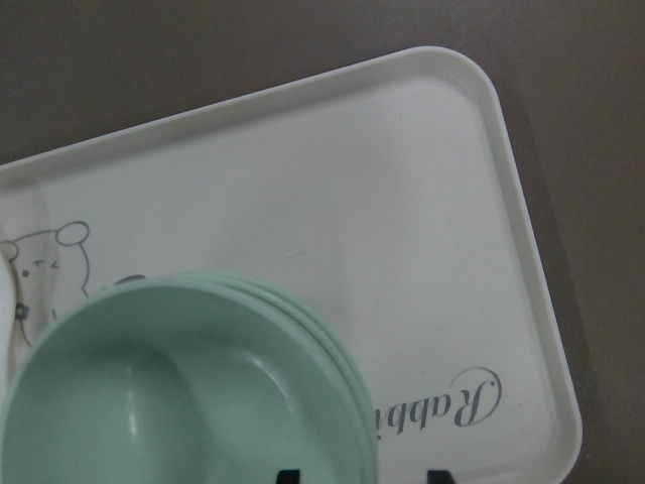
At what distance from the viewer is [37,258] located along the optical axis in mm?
251

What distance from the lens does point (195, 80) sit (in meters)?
0.245

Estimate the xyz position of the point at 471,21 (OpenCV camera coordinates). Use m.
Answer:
(0.074, -0.109, 0.233)

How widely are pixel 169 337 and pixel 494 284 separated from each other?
15.5cm

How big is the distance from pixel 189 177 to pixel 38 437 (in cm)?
13.3

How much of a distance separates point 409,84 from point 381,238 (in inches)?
3.11

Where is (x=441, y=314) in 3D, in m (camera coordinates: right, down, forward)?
(0.059, 0.037, 0.233)

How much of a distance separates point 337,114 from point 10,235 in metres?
0.188

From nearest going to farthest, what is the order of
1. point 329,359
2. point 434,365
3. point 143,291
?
point 143,291 < point 329,359 < point 434,365

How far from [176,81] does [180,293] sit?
122mm

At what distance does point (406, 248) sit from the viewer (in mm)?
235

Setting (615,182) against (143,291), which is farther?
(615,182)

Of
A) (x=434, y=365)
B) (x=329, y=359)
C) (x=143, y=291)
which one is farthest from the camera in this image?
(x=434, y=365)

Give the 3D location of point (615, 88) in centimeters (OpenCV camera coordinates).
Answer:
(14.2, -7.4, 22.7)

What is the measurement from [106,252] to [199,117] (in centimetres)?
8.7

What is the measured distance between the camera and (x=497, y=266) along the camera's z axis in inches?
9.09

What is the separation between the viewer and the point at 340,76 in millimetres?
234

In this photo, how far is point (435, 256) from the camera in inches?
9.18

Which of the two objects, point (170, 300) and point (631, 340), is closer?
point (170, 300)

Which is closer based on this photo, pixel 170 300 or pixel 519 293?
pixel 170 300

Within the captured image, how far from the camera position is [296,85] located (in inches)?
9.21

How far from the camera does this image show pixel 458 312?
0.762ft

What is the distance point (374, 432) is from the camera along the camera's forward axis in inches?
8.95
